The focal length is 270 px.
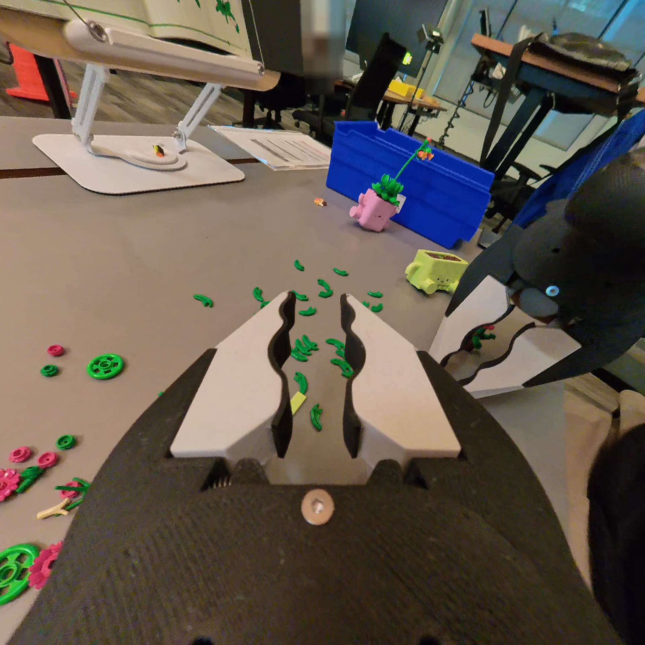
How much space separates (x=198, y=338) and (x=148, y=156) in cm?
32.1

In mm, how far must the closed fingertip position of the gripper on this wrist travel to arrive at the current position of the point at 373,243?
297

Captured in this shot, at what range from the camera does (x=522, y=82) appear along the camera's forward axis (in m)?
1.27

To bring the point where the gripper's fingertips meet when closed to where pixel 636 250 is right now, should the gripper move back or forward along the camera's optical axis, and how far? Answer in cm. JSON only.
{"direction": "back", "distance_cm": 6.6}

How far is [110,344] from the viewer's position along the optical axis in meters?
0.19

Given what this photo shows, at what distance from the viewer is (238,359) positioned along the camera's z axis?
3.53 inches

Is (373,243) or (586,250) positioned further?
(373,243)

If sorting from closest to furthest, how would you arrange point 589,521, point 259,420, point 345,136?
1. point 259,420
2. point 589,521
3. point 345,136

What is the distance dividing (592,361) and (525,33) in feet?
8.85

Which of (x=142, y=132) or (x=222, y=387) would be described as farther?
(x=142, y=132)

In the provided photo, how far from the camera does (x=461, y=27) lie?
4992mm

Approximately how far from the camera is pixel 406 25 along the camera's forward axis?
451.5 cm

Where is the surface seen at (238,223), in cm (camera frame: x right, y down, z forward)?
(-10.8, -12.6, 34.6)

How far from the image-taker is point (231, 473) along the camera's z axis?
64mm

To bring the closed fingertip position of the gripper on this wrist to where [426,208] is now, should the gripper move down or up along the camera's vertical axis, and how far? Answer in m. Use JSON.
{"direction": "up", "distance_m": 0.179}

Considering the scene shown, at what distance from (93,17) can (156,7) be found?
2.47 inches

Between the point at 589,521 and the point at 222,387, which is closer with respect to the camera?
the point at 222,387

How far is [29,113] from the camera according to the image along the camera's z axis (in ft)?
5.82

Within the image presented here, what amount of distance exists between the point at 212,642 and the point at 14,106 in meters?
3.04

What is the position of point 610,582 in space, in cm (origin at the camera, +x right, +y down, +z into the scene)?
(20.1, 18.1, 18.9)

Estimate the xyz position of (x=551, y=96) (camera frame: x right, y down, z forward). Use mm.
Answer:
(1152, -1140, 1363)

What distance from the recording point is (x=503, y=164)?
2050 mm

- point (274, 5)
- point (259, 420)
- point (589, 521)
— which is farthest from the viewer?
point (274, 5)

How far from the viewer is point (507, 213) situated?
74.15 inches

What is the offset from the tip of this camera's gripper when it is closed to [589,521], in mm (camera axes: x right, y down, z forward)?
(216, 175, 66)

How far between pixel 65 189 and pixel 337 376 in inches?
13.97
